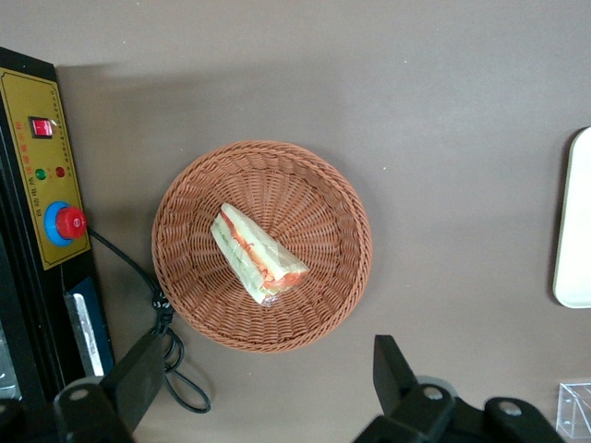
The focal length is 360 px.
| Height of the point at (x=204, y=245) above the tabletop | 0.016 metres. |
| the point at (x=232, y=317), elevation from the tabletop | 0.026 metres. |
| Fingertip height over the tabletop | 0.361 metres. |
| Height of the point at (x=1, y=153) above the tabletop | 0.138 metres. |
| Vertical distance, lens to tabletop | 0.509 metres. |
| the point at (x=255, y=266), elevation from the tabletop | 0.112 metres. |
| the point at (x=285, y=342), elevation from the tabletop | 0.056 metres. |
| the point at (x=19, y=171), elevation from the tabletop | 0.121 metres. |
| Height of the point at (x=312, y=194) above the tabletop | 0.016 metres. |
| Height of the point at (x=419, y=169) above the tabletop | 0.000 metres. |
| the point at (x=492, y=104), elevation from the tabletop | 0.000 metres. |
